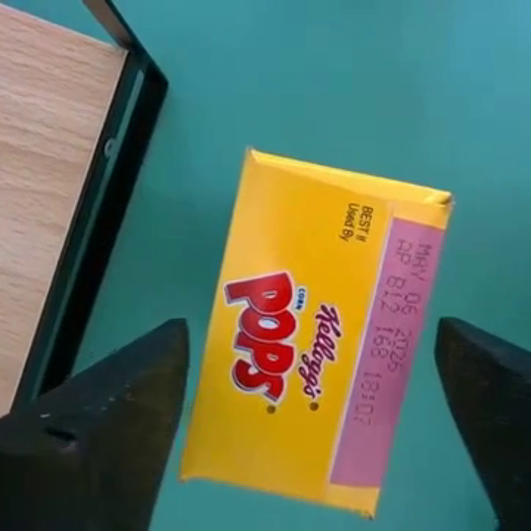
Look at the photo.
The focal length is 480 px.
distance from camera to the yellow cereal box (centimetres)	9.2
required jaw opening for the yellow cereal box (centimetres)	4.0
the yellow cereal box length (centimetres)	6.5
